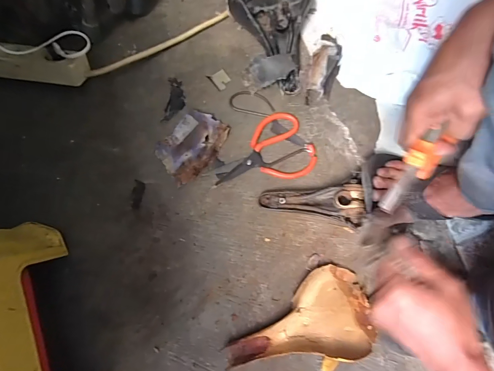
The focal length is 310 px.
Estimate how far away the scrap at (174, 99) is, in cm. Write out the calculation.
Edges: (175, 77), (167, 121)
Actual size ≈ 8.3 cm
Size in the image = √((175 - 167)² + (121 - 77)²) = 45 px
Depth = focal length × actual size / size in the image = 310 × 8.3 / 45 = 57.2 cm
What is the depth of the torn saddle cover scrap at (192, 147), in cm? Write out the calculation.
Edges: (218, 119), (168, 172)
Actual size ≈ 13.3 cm
Size in the image = √((218 - 168)² + (172 - 119)²) = 73 px
Depth = focal length × actual size / size in the image = 310 × 13.3 / 73 = 56.5 cm
